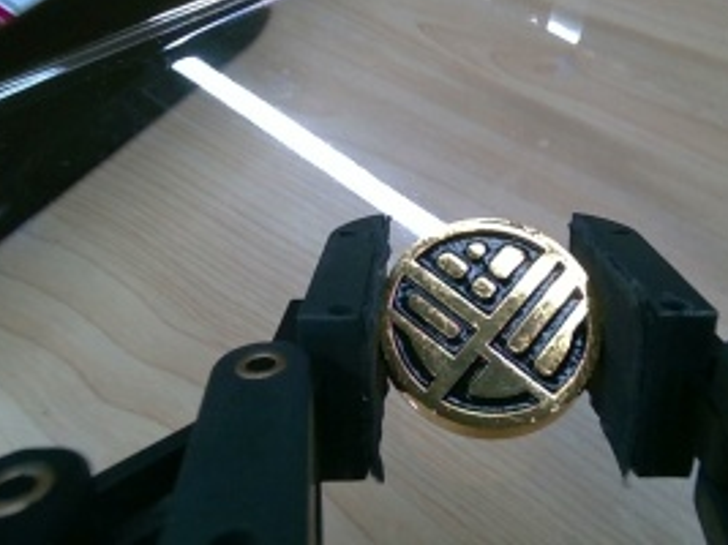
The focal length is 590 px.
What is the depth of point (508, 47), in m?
0.251
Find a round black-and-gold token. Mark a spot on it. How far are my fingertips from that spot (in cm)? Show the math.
Where the fingertips would meet: at (473, 263), depth ≈ 11.2 cm
Round black-and-gold token: at (489, 336), depth ≈ 8.3 cm
Ahead = object depth - fingertip depth = 8.3 - 11.2 = -2.9 cm
Right of the fingertips ≈ 0.0 cm
Down from the fingertips ≈ 0.8 cm
Total distance = sqrt(ahead^2 + right^2 + down^2) = sqrt((-2.9)^2 + 0.0^2 + 0.8^2) = 3.0 cm
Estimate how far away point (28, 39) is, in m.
0.186
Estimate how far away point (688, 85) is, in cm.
23.0
